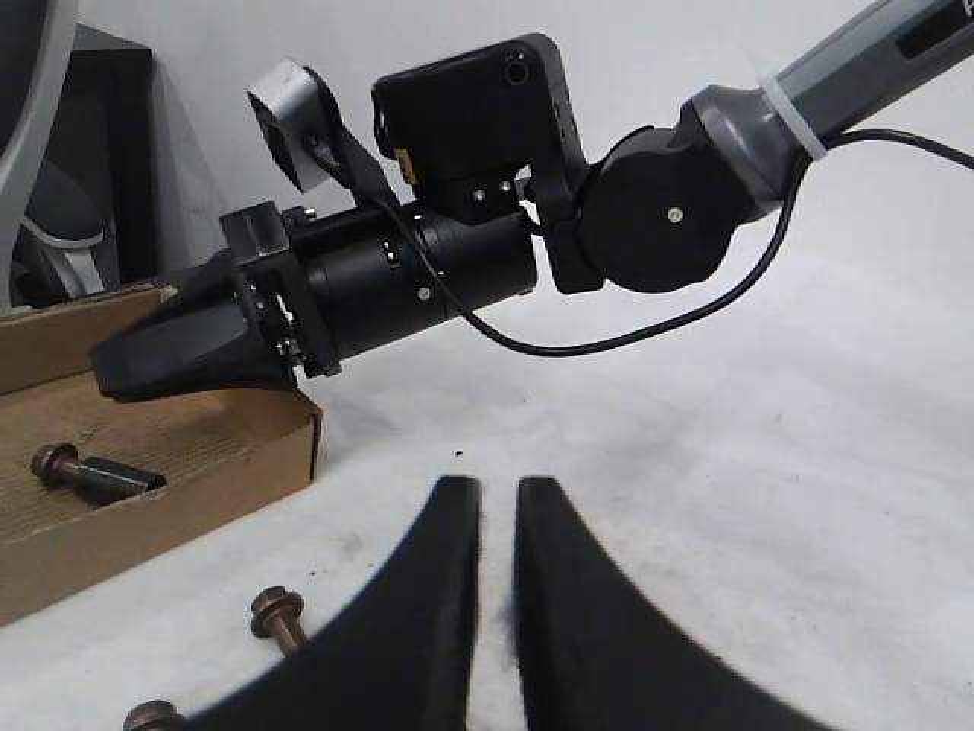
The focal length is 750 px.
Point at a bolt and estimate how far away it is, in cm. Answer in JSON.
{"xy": [276, 608], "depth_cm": 28.0}
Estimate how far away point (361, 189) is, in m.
0.31
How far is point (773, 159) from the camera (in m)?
0.28
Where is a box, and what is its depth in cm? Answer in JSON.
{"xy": [232, 457], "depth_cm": 31.4}
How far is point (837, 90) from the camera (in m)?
0.27
